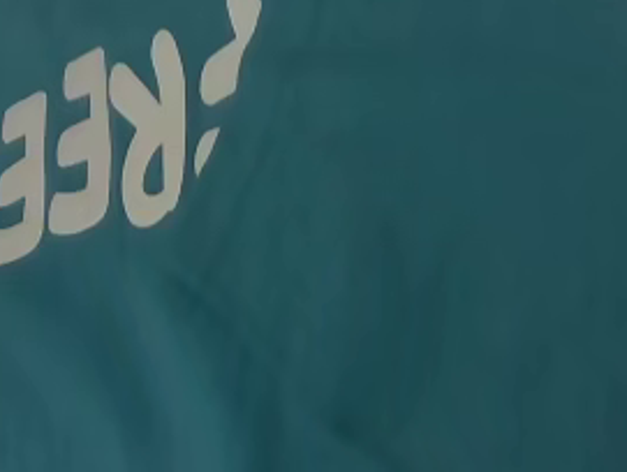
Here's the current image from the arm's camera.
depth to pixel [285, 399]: 30.9 centimeters
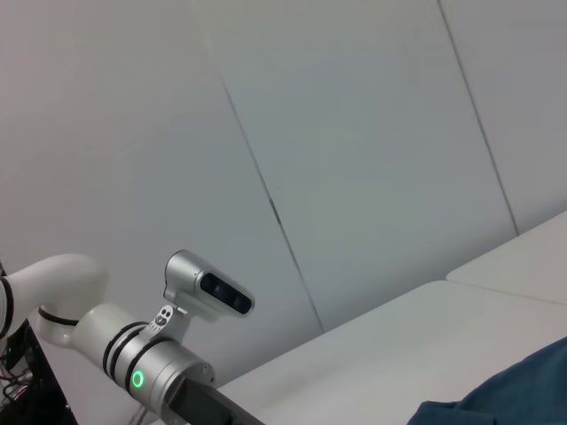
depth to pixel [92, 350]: 51.6 centimeters
